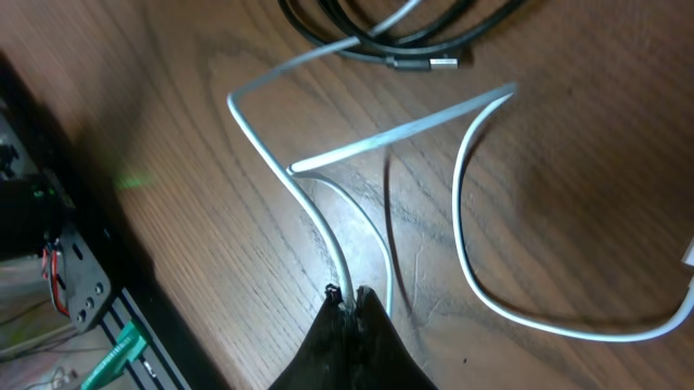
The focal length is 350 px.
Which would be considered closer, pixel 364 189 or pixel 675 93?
pixel 675 93

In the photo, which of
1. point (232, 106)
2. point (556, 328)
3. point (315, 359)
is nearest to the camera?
point (315, 359)

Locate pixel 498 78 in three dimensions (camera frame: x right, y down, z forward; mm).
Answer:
(70, -52, 158)

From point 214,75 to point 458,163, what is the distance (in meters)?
0.165

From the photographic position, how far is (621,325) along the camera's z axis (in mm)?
148

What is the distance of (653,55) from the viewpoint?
0.134m

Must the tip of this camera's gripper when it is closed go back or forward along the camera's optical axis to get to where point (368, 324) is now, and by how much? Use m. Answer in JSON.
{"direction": "back", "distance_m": 0.019}

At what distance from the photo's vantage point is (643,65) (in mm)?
136

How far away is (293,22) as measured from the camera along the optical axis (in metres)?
0.198

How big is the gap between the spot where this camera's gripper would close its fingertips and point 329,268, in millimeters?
114

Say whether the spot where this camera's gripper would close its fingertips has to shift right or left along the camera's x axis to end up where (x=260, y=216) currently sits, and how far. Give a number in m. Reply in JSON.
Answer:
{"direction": "left", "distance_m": 0.053}

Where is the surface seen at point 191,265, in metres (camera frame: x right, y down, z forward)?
(-0.112, 0.054, 0.258)

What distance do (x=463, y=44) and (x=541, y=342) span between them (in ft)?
0.470

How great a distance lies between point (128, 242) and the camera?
0.288 meters

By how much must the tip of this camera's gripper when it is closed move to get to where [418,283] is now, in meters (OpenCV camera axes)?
(0.039, 0.013, 0.090)

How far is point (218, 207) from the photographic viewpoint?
0.240 m

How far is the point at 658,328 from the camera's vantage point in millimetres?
143

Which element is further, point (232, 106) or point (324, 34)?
point (232, 106)

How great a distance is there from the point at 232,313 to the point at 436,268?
0.148m

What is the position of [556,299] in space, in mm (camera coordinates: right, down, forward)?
(96, 48, 158)

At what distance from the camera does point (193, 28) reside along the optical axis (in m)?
0.233

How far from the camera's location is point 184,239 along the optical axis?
0.847 ft

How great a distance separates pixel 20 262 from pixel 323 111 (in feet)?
0.908

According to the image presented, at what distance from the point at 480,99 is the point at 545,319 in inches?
4.16

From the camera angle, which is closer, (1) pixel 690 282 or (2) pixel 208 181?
(1) pixel 690 282

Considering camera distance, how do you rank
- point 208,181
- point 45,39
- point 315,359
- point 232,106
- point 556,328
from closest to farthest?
1. point 315,359
2. point 556,328
3. point 232,106
4. point 208,181
5. point 45,39

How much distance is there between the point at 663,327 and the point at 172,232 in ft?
0.939
